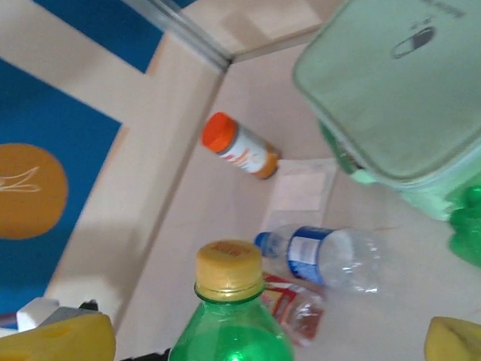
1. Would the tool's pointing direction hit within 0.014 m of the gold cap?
no
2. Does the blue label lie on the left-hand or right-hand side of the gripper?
right
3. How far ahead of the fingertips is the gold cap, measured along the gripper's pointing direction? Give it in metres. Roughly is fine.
0.05 m
